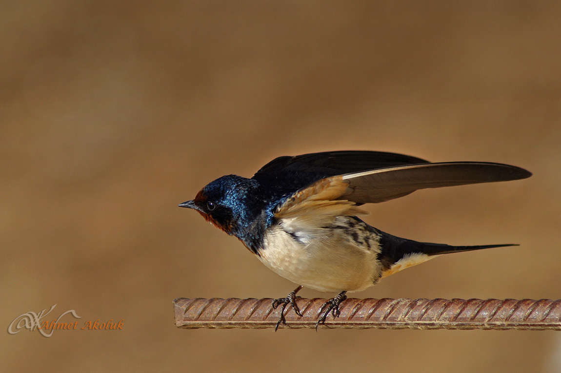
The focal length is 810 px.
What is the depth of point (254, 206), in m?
0.351
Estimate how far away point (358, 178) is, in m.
0.318
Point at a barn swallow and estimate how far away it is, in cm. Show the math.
Pixel: (328, 216)
Endpoints: (182, 204), (530, 174)
Size in pixels = sqrt((530 - 182)^2 + (204 - 174)^2) = 349 px
Actual size ≈ 15.0 cm
Distance = focal length * actual size / size in pixels = 810 * 15.0 / 349 = 34.8 cm
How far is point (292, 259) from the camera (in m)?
0.340
